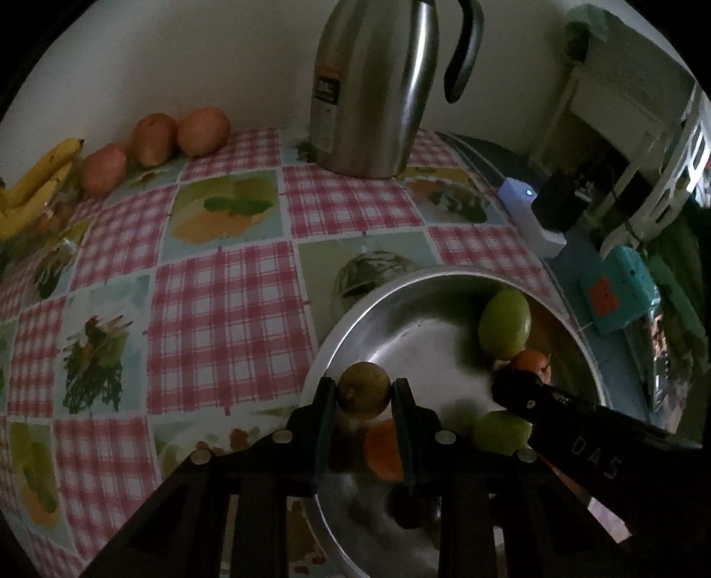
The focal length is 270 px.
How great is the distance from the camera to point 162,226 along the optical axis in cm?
20.3

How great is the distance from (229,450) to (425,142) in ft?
1.47

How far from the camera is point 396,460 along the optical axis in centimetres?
12.3

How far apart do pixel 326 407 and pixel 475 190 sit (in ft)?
1.07

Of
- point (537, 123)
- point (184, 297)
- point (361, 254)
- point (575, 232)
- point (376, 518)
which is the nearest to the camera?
point (376, 518)

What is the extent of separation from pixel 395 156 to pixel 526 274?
190 millimetres

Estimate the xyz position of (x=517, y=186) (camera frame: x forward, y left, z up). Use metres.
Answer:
(0.287, -0.206, 0.165)

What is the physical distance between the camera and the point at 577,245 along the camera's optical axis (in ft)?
1.01

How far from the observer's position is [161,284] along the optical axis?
0.580 feet

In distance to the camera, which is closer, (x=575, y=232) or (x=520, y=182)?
(x=520, y=182)

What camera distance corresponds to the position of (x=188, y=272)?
0.610ft

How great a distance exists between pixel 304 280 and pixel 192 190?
0.18m

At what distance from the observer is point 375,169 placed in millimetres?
270

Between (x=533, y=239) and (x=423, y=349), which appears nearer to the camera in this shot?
(x=423, y=349)

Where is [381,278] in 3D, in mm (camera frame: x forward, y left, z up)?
(210, -17, 26)

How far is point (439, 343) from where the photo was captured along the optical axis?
189mm

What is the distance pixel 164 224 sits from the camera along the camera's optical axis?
20.4cm

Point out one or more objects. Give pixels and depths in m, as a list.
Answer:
- small brownish-green fruit (364,389): 0.110 m
- steel kettle (369,89): 0.192 m
- checked tablecloth (222,320): 0.173 m
